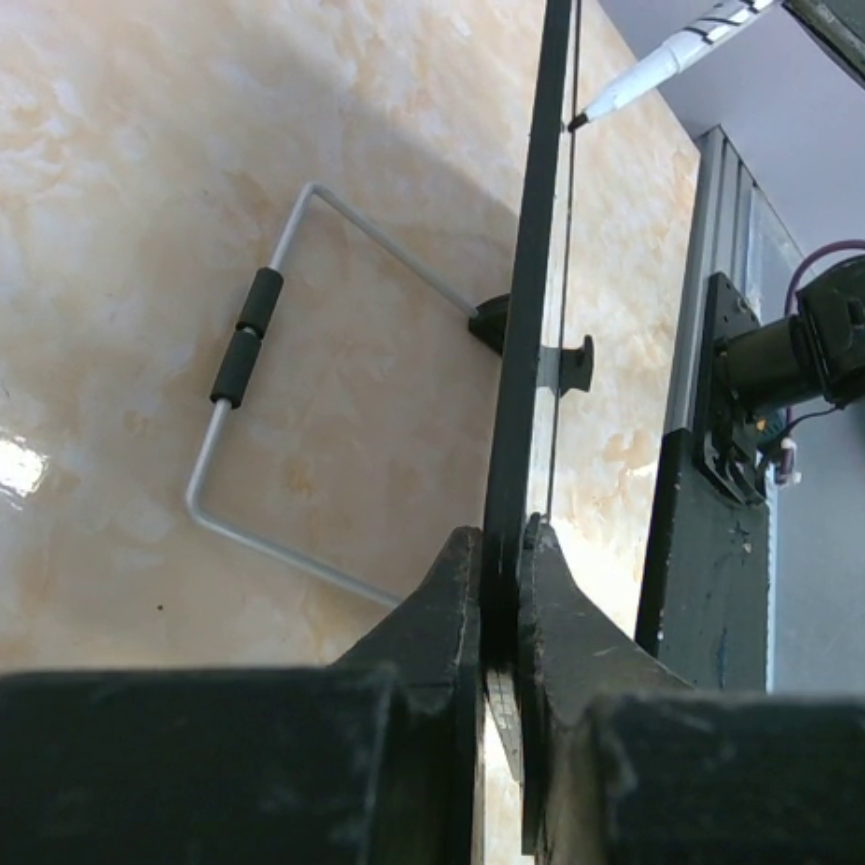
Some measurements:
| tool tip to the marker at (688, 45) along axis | 6 in |
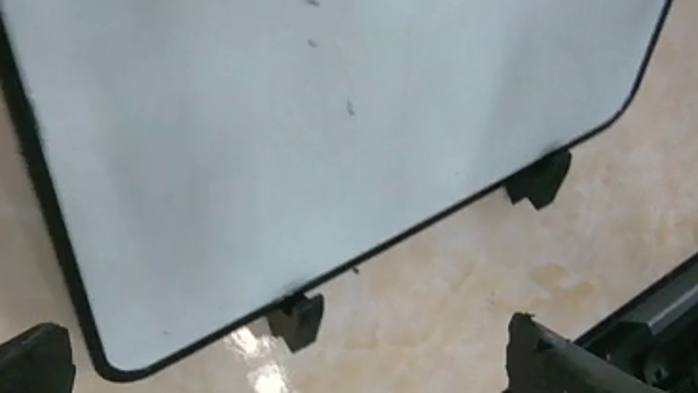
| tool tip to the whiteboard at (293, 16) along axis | 4 in |
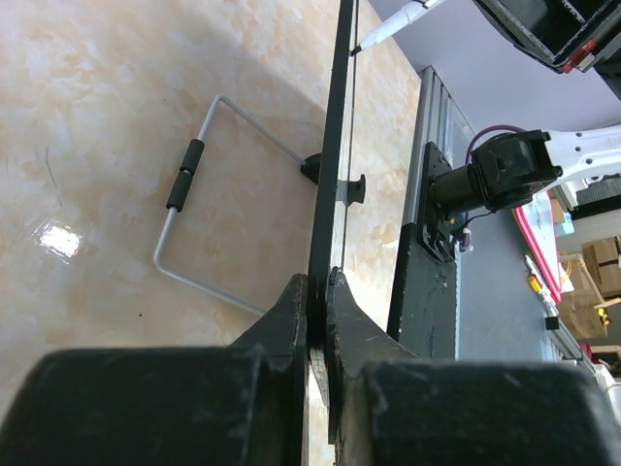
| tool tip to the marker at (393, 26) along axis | 5 in |
